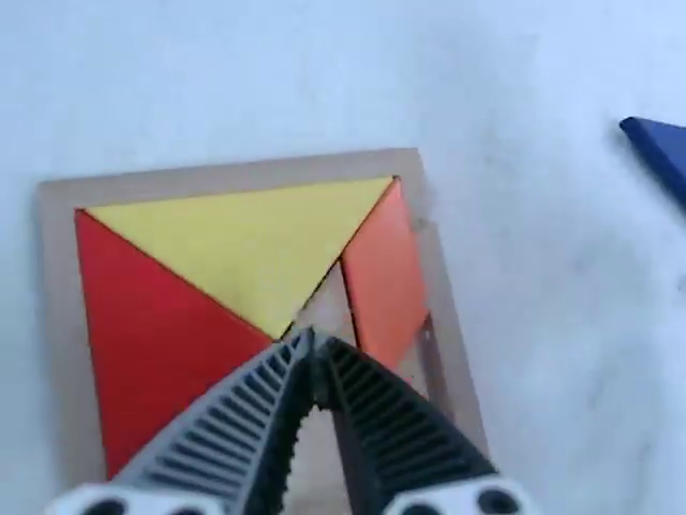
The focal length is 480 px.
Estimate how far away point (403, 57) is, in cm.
18.0
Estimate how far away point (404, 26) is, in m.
0.182
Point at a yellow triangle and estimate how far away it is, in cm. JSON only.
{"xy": [241, 241], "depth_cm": 14.5}
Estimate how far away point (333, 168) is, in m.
0.156
